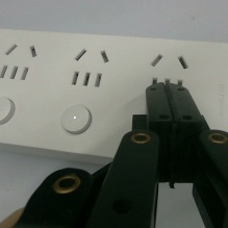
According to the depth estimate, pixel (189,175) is 3 inches from the camera.
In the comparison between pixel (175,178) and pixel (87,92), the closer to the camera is pixel (175,178).
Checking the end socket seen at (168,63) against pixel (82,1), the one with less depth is the end socket seen at (168,63).
